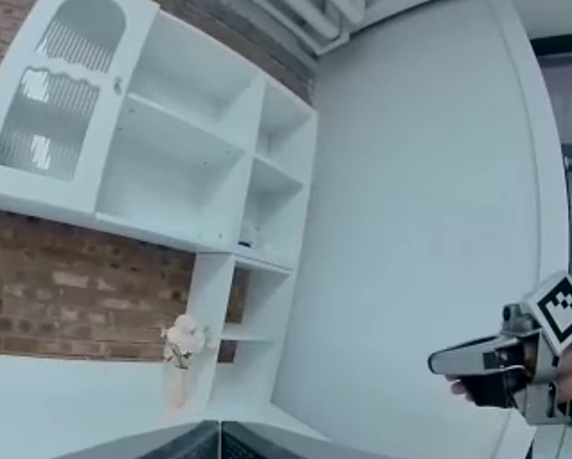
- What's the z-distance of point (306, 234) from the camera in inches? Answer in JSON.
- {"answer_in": 56.7}
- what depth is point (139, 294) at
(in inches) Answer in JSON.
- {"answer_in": 33.2}
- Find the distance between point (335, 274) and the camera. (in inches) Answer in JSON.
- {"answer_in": 49.9}
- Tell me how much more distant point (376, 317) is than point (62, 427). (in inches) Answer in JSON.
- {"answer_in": 28.2}
